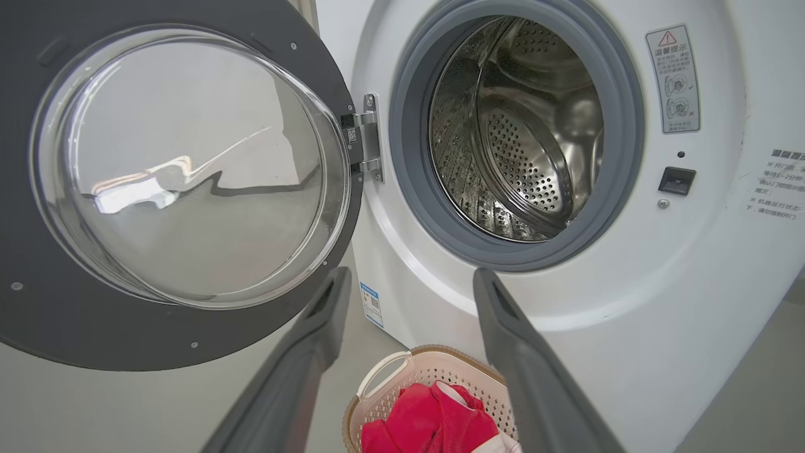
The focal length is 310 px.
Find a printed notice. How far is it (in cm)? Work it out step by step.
Position in the image: (669, 43)
Edge pixels: (666, 29), (685, 131)
Span in the image = √((685 − 666)² + (131 − 29)²) = 104 px
Physical span ≈ 8.3 cm
Distance = focal length × physical span / span in the image = 310 × 8.3 / 104 = 24.7 cm
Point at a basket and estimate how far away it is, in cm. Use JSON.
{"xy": [434, 362], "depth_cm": 52.5}
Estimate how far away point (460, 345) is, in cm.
52.7
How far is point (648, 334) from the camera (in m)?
0.304
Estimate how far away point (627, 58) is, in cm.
25.4
